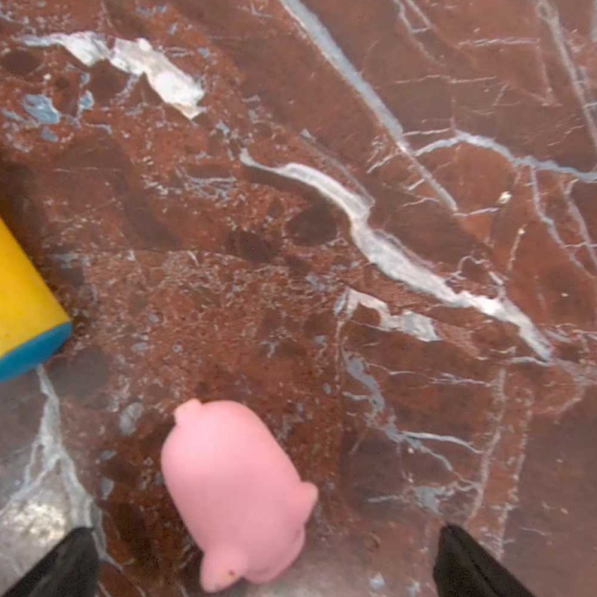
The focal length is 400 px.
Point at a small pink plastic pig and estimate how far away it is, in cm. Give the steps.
Location: (245, 501)
Endpoints: (212, 402), (273, 578)
Size in pixels = sqrt((273 - 212)^2 + (578 - 402)^2) = 186 px
True size: about 4.5 cm
Distance from the camera = focal length * true size / size in pixels = 400 * 4.5 / 186 = 9.7 cm
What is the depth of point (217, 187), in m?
0.13
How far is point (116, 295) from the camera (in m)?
0.12
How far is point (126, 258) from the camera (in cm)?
12.2
